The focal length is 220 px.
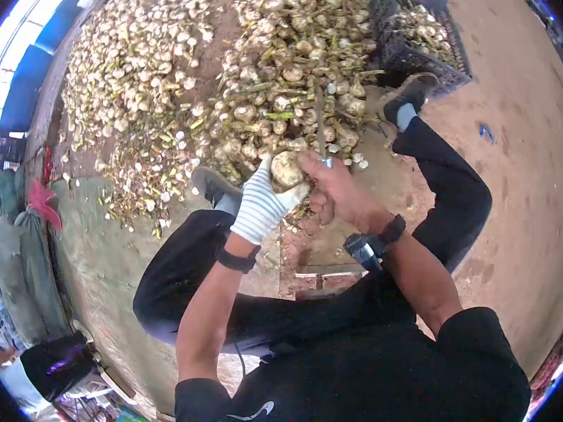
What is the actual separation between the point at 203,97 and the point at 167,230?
1.776 feet

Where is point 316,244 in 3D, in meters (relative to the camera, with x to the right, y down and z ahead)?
(0.116, 0.111, 0.707)

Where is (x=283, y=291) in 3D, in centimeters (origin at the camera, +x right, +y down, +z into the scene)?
(0.7, 28.3, 71.9)

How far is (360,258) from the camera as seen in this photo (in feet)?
0.969

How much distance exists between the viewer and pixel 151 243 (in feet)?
2.568

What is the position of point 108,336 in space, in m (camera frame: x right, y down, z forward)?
(-1.171, 0.870, 0.913)

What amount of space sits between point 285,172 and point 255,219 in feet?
0.275

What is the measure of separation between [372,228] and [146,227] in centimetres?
84.9

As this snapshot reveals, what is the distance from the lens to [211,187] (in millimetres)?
636

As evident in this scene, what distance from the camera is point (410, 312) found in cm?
36.5

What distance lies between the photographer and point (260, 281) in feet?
2.378

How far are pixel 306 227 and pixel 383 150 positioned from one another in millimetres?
370

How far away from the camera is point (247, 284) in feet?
2.419

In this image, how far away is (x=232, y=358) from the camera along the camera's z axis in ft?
2.505

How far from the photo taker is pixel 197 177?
0.675 metres

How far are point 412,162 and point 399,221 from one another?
0.498 meters

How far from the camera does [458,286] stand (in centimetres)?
69.0
